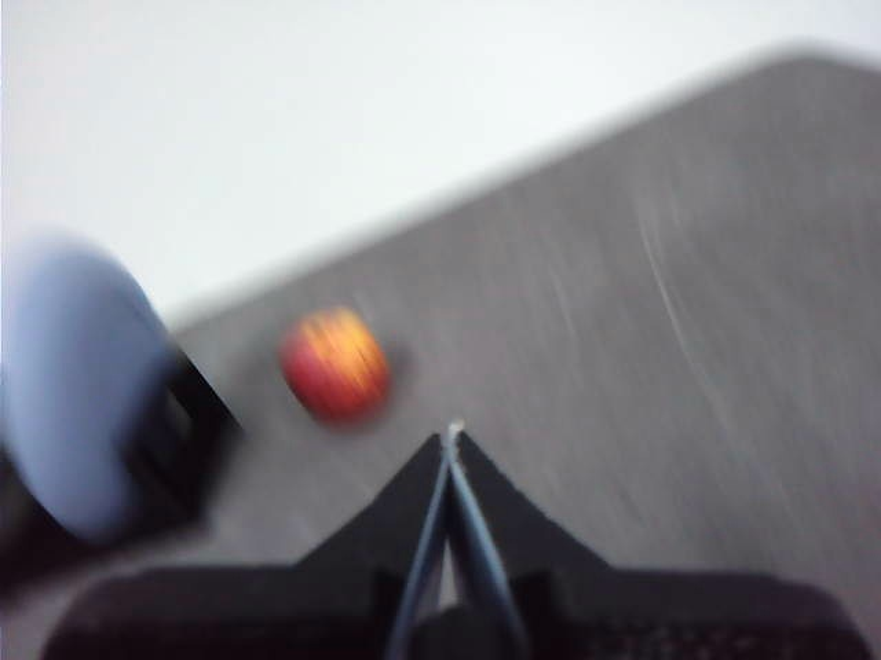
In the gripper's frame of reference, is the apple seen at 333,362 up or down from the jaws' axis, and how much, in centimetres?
Down 10.8cm
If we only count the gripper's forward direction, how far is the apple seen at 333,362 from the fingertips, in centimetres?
Approximately 28.3cm
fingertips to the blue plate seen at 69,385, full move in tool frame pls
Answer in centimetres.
Left 22.8cm, down 9.5cm, forward 22.1cm
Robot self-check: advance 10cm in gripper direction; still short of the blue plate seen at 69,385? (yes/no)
Yes
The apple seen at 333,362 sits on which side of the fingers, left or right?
Left
